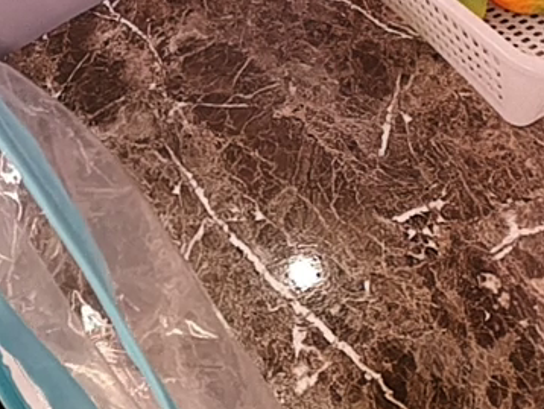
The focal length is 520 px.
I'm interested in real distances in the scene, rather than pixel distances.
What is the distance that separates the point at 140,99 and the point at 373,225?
0.243 meters

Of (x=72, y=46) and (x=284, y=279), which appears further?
(x=72, y=46)

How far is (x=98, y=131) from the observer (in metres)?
0.449

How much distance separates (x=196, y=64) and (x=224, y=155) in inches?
4.53

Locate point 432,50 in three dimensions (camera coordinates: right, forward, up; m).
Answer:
(0.142, 0.428, 0.131)

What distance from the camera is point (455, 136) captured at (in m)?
0.380

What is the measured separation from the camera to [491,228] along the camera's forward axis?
338mm

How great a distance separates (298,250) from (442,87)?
182 mm

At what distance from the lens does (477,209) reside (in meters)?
0.348

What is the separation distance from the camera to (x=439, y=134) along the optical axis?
1.260 ft

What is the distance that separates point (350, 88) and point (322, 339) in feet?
0.682

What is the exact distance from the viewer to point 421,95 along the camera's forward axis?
15.96 inches

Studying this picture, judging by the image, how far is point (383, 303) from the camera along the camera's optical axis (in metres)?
0.327

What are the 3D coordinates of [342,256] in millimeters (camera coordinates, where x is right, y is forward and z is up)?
(48, 348, -34)

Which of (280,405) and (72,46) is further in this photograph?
(72,46)

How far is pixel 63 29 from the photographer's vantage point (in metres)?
0.550

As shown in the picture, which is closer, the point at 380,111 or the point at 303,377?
the point at 303,377
